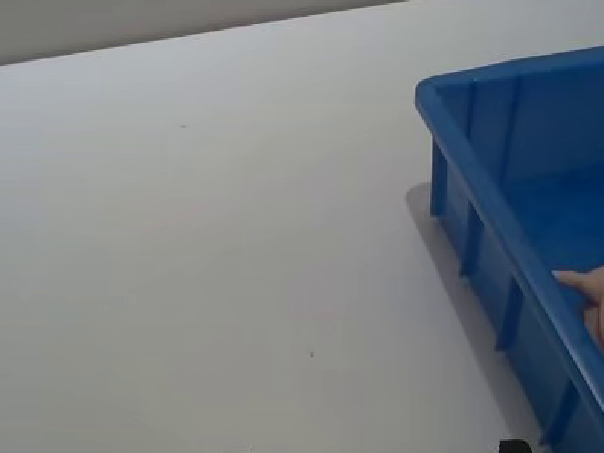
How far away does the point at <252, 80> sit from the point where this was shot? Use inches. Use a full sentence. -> The point at <252, 80> sits 17.6 in from the camera.
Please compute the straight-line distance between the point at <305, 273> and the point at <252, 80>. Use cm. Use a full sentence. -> The point at <305, 273> and the point at <252, 80> are 19.6 cm apart.
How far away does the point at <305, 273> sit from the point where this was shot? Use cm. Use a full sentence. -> The distance between the lens and the point at <305, 273> is 30.3 cm.
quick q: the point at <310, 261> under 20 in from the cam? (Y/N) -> Y
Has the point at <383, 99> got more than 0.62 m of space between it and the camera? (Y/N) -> N
